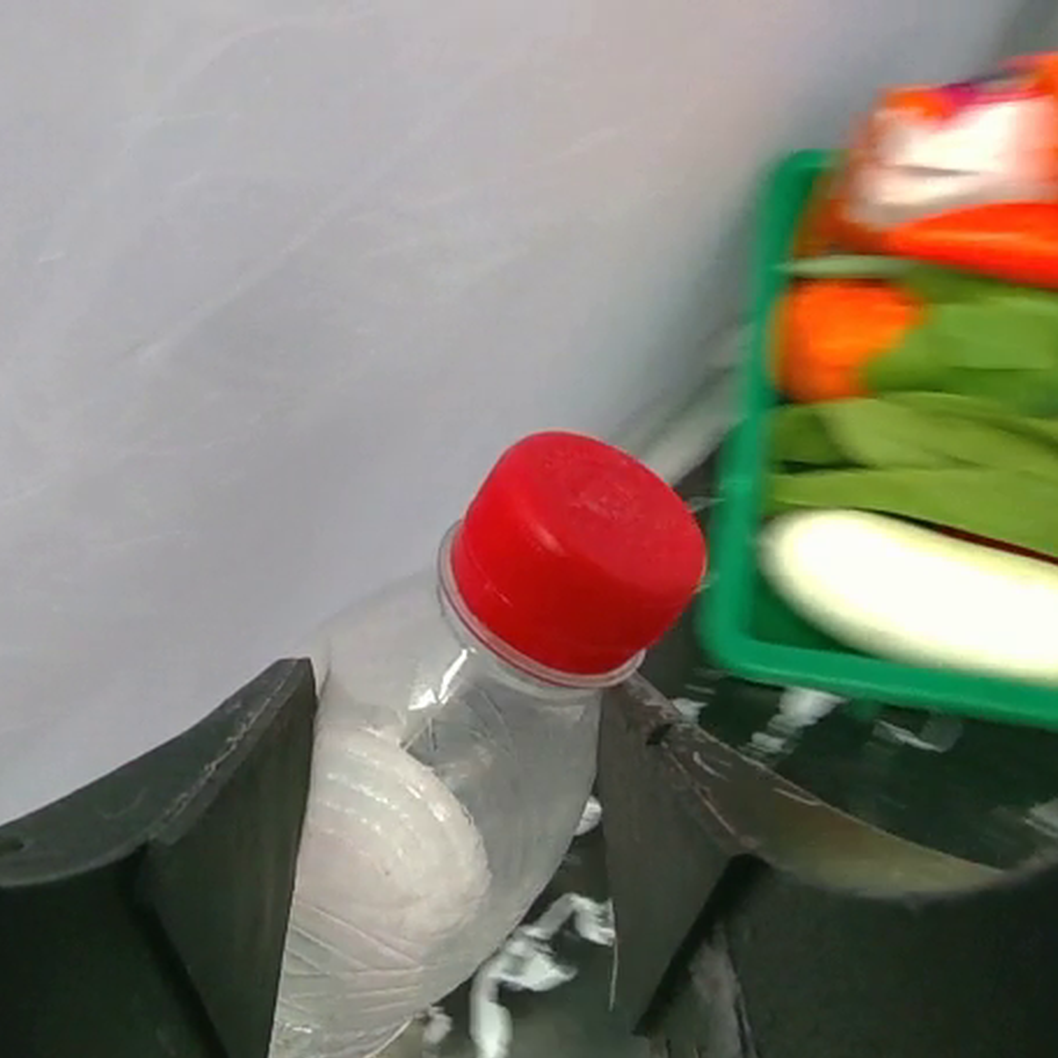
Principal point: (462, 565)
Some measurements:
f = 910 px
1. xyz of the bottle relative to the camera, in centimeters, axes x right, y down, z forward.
(0.1, 1.6, 12.9)
